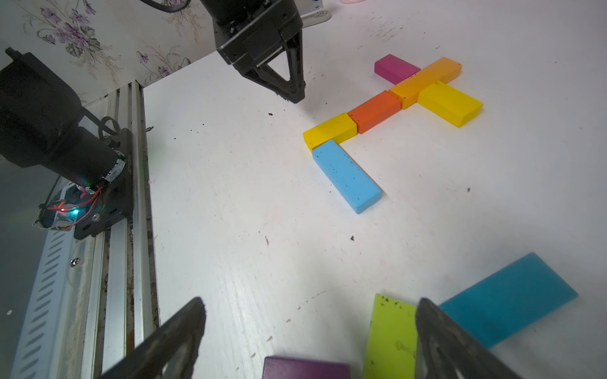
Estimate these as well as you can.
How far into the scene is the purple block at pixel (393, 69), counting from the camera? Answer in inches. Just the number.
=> 11.6
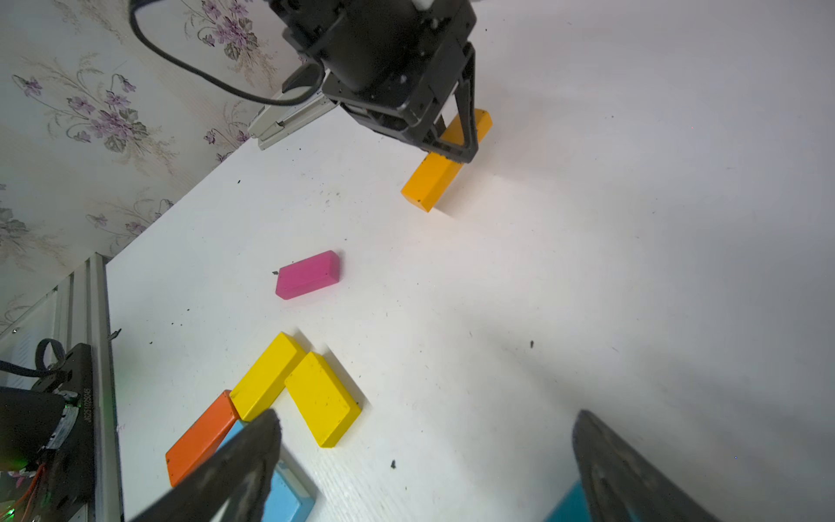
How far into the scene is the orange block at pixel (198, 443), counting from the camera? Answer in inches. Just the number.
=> 8.9
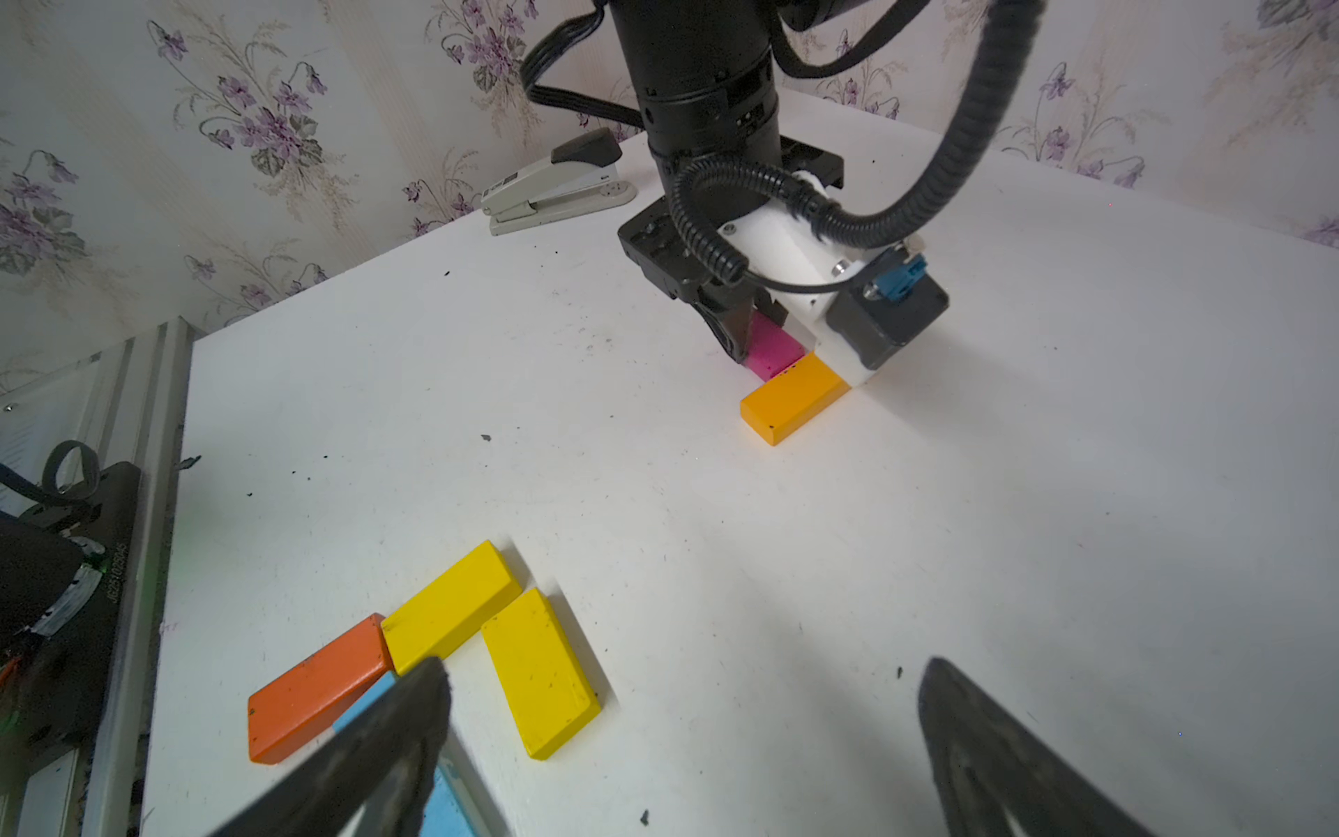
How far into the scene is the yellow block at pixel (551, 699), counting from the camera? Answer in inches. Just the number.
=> 7.7
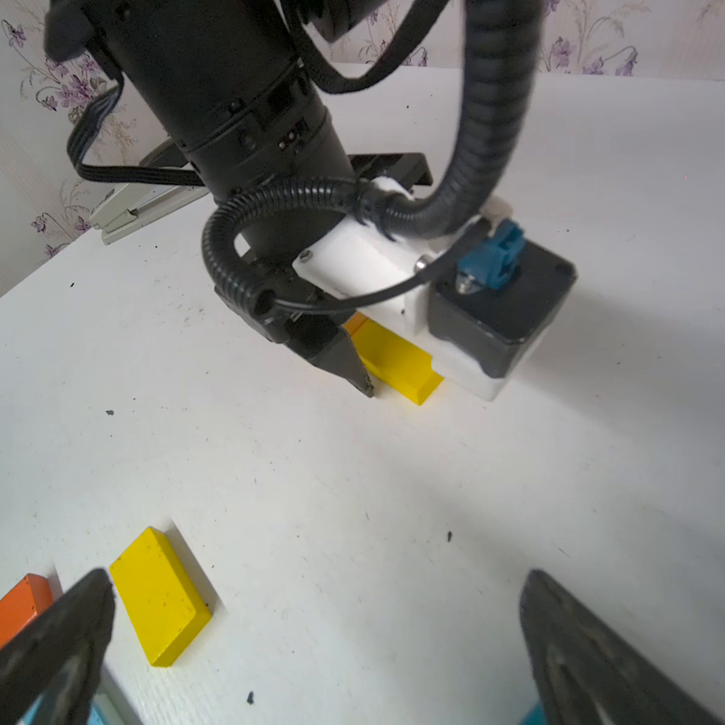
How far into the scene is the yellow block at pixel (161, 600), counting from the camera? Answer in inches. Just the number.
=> 8.2
